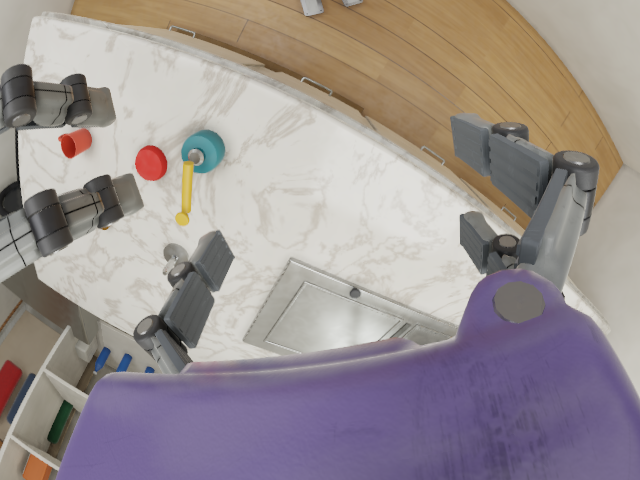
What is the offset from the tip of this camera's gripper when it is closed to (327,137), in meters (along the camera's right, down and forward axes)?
(0.008, -0.219, 0.475)

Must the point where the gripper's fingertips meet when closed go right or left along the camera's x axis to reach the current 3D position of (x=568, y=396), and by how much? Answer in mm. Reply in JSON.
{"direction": "right", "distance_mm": 16}

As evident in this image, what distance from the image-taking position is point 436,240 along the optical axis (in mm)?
766

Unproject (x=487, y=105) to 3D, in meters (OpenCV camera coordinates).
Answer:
(0.974, -0.782, 1.340)

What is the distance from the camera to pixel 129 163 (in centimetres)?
65.3

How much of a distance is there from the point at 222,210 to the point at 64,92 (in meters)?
0.673

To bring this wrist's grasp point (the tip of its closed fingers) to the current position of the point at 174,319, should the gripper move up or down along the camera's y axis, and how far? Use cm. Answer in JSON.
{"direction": "down", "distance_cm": 4.5}

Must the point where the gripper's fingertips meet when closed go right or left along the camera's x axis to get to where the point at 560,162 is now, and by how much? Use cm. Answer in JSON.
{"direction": "right", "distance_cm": 5.5}

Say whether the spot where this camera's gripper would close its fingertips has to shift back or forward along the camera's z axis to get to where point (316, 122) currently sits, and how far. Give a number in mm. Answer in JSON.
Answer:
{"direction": "forward", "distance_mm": 456}

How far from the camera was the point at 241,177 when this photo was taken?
0.680 meters

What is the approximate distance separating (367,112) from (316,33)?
20.08 inches

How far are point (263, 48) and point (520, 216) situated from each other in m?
2.002

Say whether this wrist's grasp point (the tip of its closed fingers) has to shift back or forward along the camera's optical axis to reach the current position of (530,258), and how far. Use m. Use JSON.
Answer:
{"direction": "back", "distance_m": 0.105}

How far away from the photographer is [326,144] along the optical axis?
63.0 centimetres

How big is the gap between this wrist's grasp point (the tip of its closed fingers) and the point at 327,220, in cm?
59.7

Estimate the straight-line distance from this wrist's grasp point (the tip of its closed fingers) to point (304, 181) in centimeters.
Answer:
55.4

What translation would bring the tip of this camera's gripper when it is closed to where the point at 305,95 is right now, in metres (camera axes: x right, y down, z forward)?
(-0.043, -0.320, 0.458)

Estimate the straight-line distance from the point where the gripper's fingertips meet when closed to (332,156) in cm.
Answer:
53.2

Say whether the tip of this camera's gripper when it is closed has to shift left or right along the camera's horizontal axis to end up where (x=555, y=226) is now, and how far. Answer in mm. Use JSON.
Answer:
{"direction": "right", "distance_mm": 35}

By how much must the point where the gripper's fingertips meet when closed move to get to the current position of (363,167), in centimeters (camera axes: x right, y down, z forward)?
(9.4, -15.9, 51.2)
